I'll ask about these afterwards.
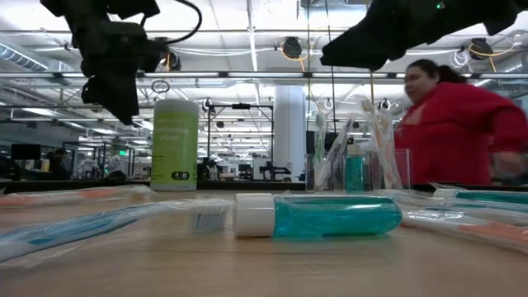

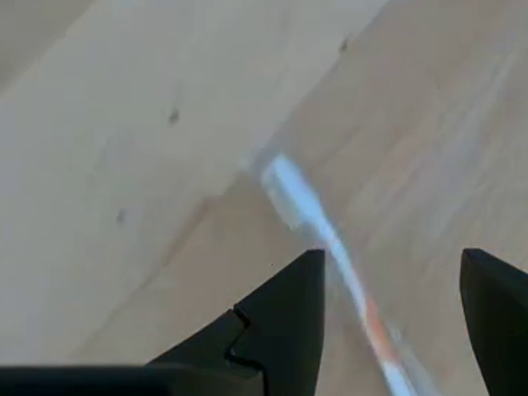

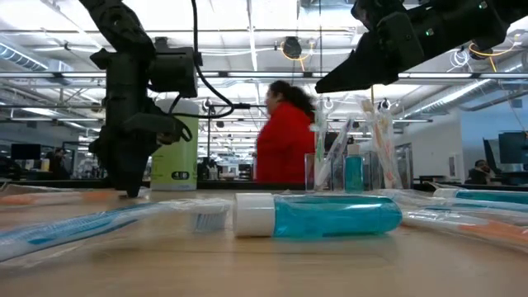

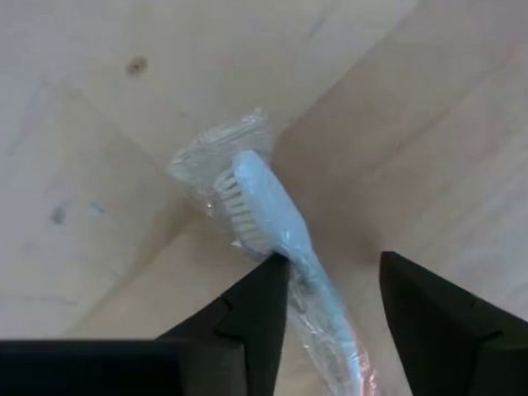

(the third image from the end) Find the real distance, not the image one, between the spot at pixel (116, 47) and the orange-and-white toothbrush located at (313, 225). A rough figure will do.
0.11 meters
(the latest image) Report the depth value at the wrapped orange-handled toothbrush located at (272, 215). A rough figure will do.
0.10 meters
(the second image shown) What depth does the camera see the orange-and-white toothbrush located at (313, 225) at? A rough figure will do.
0.21 meters
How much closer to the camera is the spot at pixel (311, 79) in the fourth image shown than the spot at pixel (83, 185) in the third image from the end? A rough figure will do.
0.11 meters
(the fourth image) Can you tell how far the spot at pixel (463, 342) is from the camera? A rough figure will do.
0.06 meters
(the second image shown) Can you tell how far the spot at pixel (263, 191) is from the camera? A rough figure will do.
0.21 meters
